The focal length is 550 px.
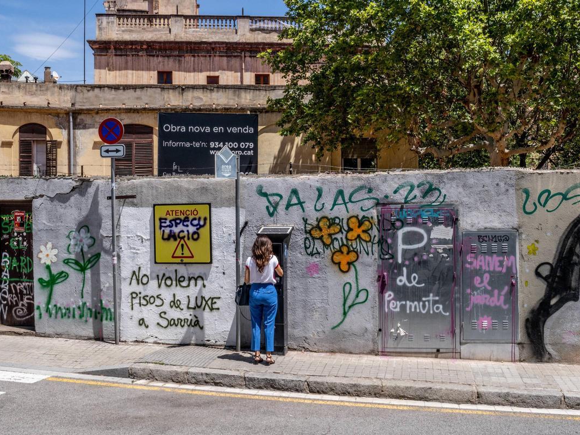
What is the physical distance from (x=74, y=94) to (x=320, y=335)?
1918 cm

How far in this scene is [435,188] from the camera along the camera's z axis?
24.6 ft

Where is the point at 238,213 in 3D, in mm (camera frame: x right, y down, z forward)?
(-724, -57, 7683)

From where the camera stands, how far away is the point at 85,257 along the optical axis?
8.57 m

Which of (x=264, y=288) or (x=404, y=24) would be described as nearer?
(x=264, y=288)

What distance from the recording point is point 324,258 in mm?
7769

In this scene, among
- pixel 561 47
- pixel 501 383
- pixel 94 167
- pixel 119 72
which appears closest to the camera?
pixel 501 383

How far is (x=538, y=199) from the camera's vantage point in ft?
24.0

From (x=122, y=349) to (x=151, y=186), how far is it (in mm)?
2459

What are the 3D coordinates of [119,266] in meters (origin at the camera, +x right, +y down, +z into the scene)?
(-2.63, 0.76, 8.40)

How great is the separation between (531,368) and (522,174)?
8.25ft

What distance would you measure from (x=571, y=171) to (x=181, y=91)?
18221 mm

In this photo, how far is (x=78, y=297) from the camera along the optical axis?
8.60 m

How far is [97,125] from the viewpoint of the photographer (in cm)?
2322

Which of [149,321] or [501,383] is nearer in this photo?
[501,383]

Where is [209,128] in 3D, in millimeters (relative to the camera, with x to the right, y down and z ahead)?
(-1930, -2116, 13051)

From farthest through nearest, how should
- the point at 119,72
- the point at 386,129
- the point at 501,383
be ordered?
the point at 119,72
the point at 386,129
the point at 501,383

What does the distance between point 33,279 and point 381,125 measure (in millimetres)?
11693

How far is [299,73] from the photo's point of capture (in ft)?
65.0

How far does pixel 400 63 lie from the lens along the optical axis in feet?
53.4

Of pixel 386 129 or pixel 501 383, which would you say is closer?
pixel 501 383

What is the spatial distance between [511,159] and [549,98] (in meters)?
6.92

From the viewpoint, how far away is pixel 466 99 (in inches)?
685
